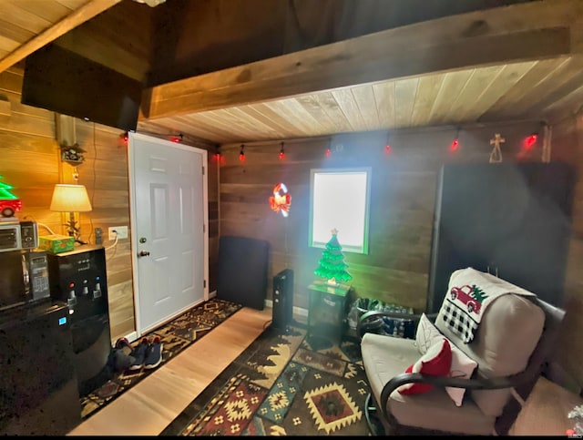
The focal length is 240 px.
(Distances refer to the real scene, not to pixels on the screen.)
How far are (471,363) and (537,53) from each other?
1.50m

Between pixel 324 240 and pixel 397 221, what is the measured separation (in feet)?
2.78

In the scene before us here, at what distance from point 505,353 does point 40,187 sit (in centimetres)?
312

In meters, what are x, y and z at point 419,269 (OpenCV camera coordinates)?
(1.32, 0.51, 2.49)

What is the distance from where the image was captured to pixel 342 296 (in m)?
2.46

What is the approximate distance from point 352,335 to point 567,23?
2.58 meters

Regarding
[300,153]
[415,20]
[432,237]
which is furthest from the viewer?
[300,153]

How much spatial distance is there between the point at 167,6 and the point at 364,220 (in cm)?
290

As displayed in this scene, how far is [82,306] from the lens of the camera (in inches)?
71.0

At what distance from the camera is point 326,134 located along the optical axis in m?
2.72

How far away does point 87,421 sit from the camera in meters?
0.55

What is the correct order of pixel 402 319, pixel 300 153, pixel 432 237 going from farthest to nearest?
pixel 300 153, pixel 432 237, pixel 402 319

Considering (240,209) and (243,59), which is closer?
(243,59)

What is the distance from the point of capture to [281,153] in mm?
2990

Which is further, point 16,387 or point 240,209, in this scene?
point 240,209

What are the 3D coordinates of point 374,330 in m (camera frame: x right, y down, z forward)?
(0.76, 1.01, 2.22)

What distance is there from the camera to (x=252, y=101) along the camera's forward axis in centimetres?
173

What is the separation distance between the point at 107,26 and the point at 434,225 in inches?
135

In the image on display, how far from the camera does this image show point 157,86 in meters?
2.14

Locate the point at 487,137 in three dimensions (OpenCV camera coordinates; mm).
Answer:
(1769, -747, 2184)

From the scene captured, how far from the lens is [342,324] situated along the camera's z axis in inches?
97.1

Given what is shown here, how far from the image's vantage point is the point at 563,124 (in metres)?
1.86

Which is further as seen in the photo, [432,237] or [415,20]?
[432,237]
